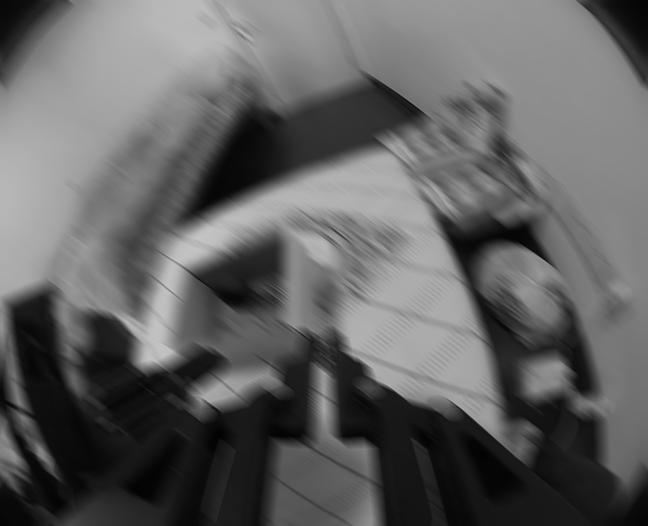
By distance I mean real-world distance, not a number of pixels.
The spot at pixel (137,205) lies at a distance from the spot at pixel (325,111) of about 166 cm.
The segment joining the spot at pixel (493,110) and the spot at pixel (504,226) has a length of 37 cm.
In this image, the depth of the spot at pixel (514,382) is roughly 44 cm.
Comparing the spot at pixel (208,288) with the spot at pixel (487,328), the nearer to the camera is the spot at pixel (208,288).
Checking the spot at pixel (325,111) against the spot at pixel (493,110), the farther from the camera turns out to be the spot at pixel (325,111).
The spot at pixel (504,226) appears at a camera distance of 64 cm.
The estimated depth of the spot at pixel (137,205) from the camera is 58 cm.
